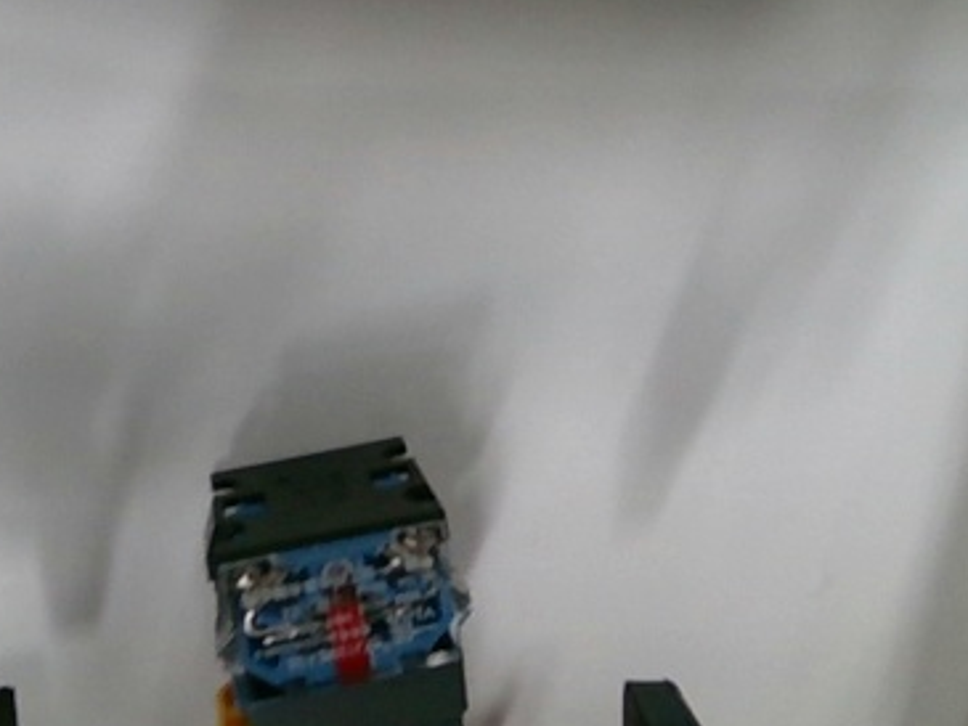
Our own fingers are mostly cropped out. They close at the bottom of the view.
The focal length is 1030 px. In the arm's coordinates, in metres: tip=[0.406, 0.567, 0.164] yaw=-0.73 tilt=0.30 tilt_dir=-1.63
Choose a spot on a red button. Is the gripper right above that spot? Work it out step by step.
Red button: pixel (351, 669)
Going straight down, the gripper lands at: (322, 703)
Gap right in the image ≈ 0.003 m
Gap up in the image ≈ 0.016 m
Image right, in the arm's axes = (cos(yaw), sin(yaw)) = (cos(-0.73), sin(-0.73)) = (0.745, -0.667)
Image up, in the arm's axes = (-sin(yaw), cos(yaw)) = (0.667, 0.745)
Move = gap right * image right + gap up * image up = 0.003 * (0.745, -0.667) + 0.016 * (0.667, 0.745) = (0.013, 0.010) m
Target = tip + move = (0.406, 0.567) + (0.013, 0.010) = (0.419, 0.577) m
Length of the move = sqrt(0.013^2 + 0.010^2) = 0.016 m
Lined up (within 0.02 m)? 0.016 < 0.02, so yes
